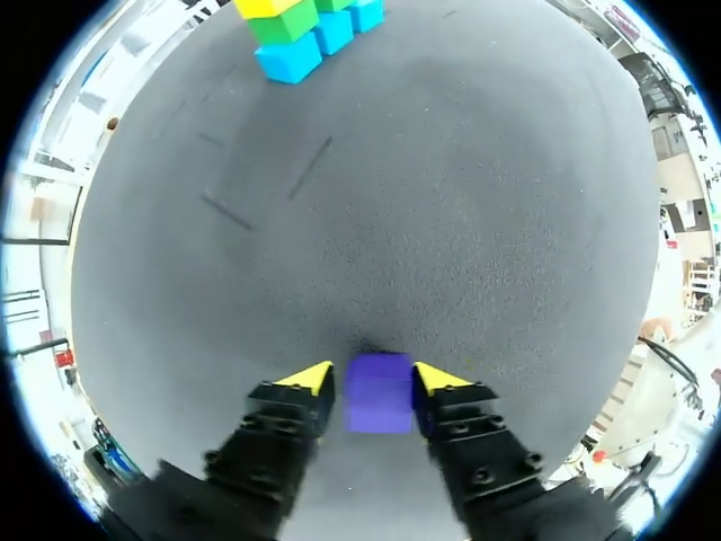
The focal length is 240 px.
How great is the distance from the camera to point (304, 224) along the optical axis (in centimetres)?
11.9

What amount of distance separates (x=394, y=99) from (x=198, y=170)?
13.8 centimetres

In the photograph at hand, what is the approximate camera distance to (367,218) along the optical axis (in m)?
0.118

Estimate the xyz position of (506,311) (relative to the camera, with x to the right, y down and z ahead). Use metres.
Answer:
(0.077, 0.020, 0.118)

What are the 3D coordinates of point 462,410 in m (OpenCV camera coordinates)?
(0.031, 0.046, 0.067)

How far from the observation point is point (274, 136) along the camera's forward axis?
118mm

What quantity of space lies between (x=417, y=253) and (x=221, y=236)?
0.373 feet

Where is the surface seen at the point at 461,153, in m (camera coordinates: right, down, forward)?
(0.051, -0.070, 0.116)

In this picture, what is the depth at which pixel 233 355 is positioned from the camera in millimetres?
122

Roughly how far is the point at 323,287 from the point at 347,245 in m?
0.025

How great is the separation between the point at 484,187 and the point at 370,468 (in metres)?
0.194

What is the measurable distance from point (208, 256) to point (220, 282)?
0.061ft

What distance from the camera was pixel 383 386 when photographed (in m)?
0.092

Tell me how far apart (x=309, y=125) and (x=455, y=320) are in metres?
0.139

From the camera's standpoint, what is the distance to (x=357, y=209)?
0.118 meters

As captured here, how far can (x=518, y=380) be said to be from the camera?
120 millimetres

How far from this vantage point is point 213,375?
123 millimetres

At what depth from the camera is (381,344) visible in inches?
4.74
